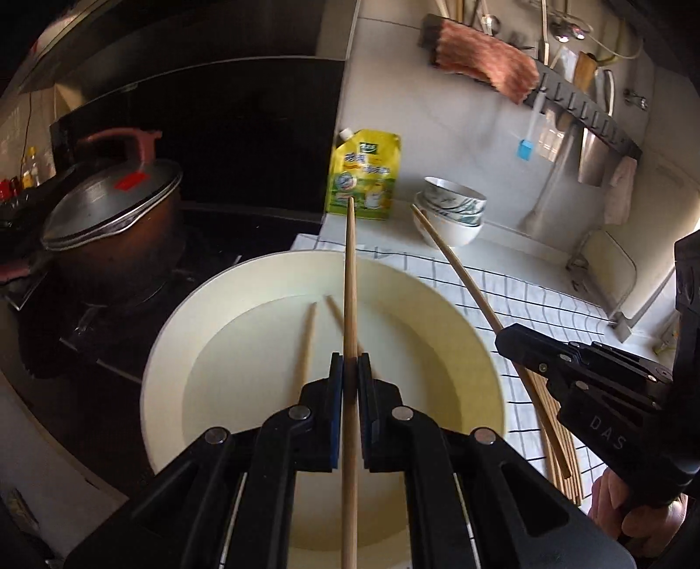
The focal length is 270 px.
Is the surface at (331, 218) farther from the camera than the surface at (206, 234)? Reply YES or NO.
YES

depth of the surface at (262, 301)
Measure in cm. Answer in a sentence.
The z-distance from the camera to the surface at (262, 301) is 28.3 centimetres.

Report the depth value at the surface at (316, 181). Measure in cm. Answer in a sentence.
From the lens, the surface at (316, 181) is about 43.3 centimetres away.

